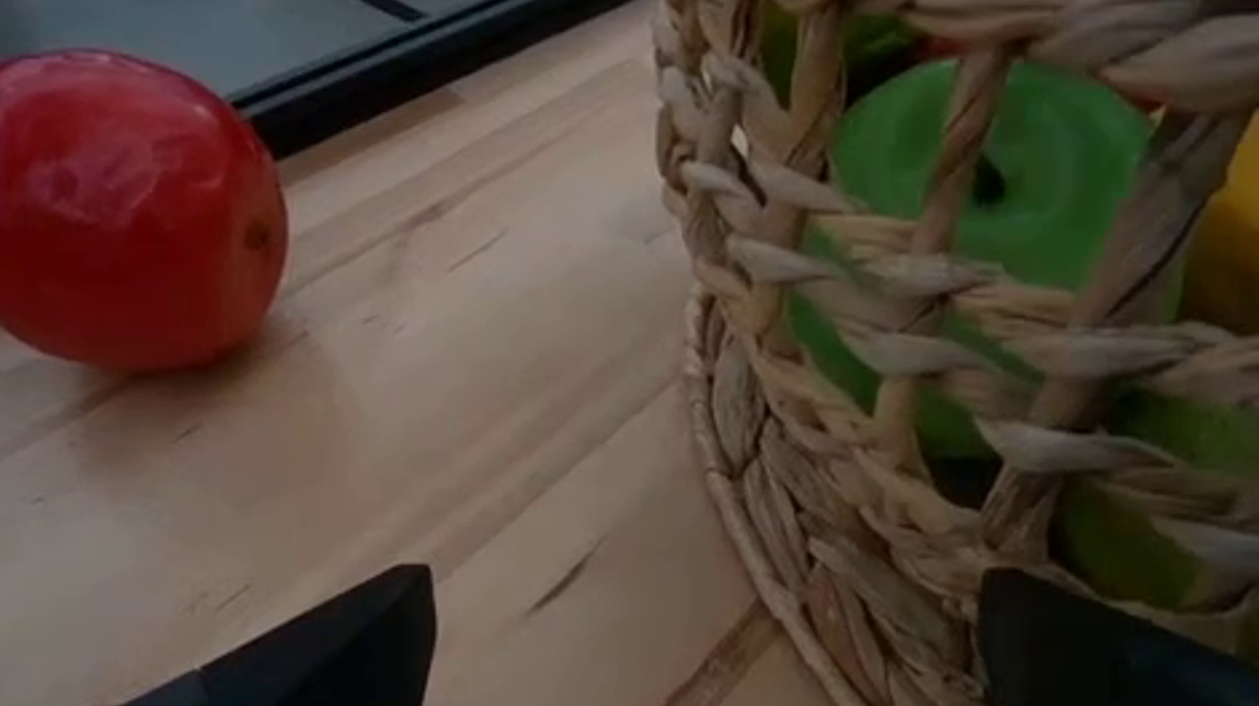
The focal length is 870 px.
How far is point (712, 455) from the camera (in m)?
0.222
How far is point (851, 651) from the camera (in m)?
0.188
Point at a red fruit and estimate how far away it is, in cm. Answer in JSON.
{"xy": [108, 215], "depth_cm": 19.3}
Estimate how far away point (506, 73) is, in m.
0.353
